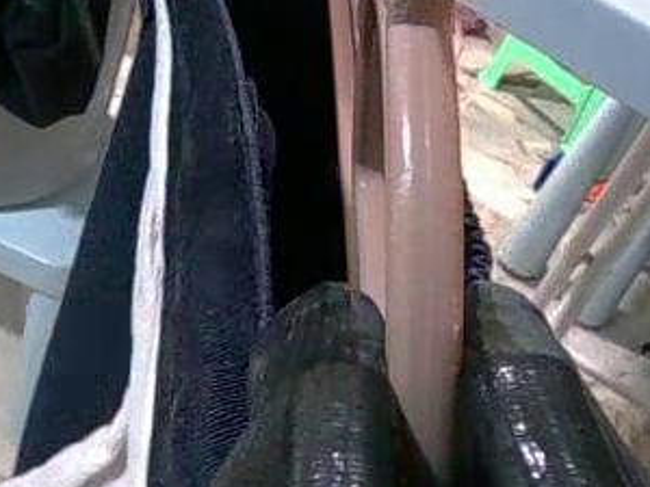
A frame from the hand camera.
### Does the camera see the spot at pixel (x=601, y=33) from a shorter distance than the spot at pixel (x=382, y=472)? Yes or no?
no

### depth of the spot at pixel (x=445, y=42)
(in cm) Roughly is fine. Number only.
9

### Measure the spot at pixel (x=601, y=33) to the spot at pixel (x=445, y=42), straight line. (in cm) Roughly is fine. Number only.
39

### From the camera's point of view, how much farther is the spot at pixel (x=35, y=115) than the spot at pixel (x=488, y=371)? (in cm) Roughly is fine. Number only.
62

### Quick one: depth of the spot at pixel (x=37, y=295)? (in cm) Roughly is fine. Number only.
87

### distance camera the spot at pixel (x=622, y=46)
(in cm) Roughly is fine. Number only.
44

